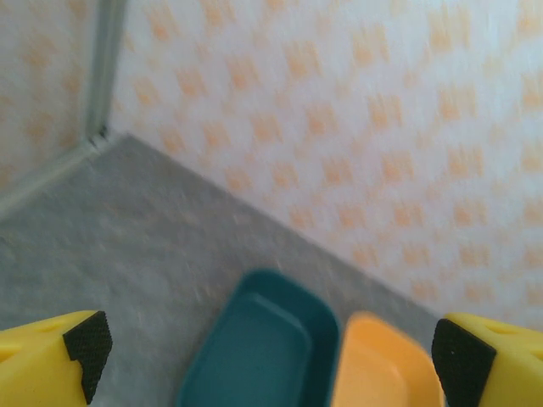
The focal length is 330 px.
> Checking: how far is the spot at pixel (204, 359) from my camera right now?
16.3 inches
> I'm trying to figure out if the spot at pixel (159, 153) or the spot at pixel (84, 214) is closer to the camera. Which?
the spot at pixel (84, 214)
> What's the range from the camera to the spot at pixel (36, 79)?
18.1 inches
> Quick one: the spot at pixel (484, 367) or the spot at pixel (81, 139), which is farther out from the camera?
the spot at pixel (81, 139)
